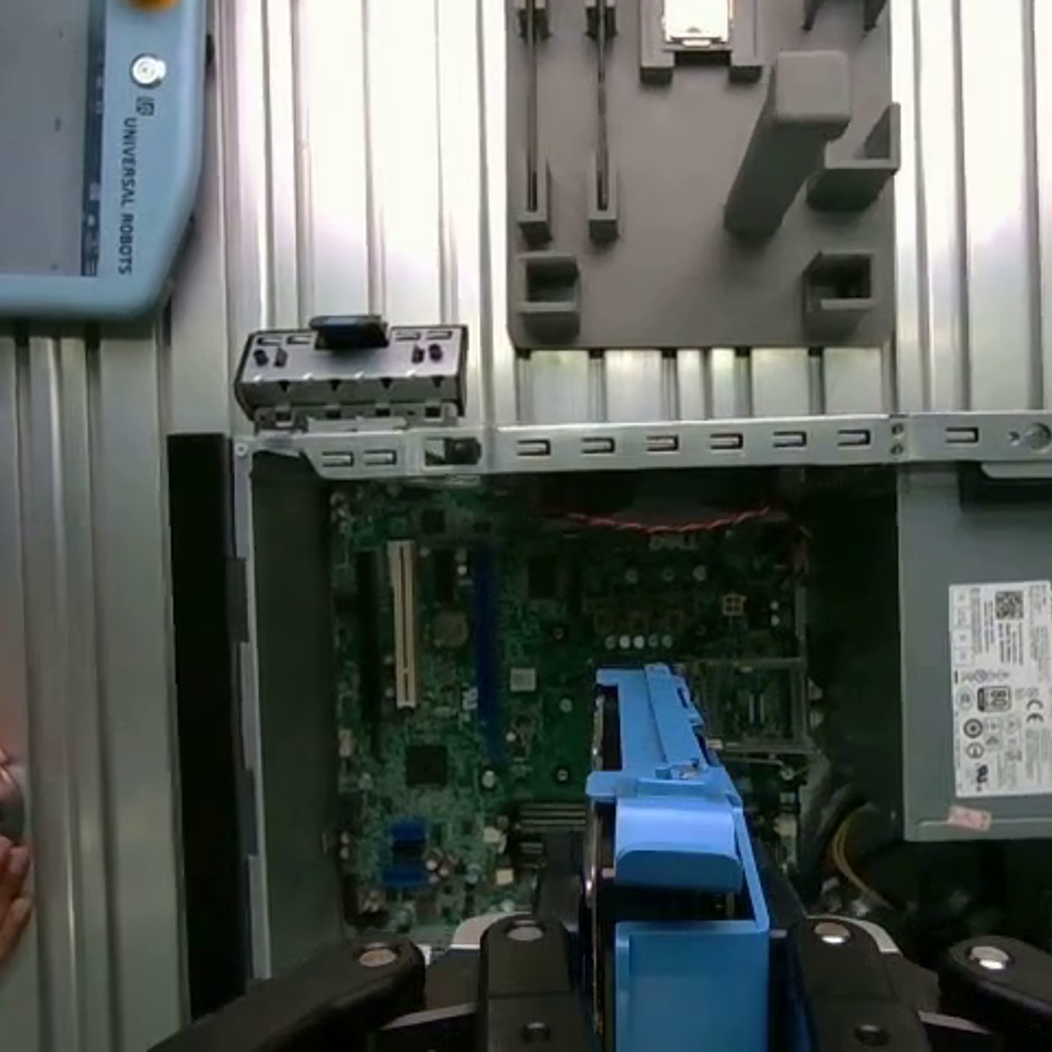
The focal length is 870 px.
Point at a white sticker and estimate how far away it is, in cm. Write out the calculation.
Position in the image: (1009, 647)
Edge pixels: (1006, 583), (1014, 795)
Size in pixels = √((1014 − 1006)² + (795 − 583)²) = 212 px
Physical size ≈ 7.8 cm
Depth = focal length × physical size / size in pixels = 870 × 7.8 / 212 = 32.0 cm
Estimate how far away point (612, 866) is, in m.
0.126
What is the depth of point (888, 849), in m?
0.462
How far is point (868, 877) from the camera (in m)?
0.462
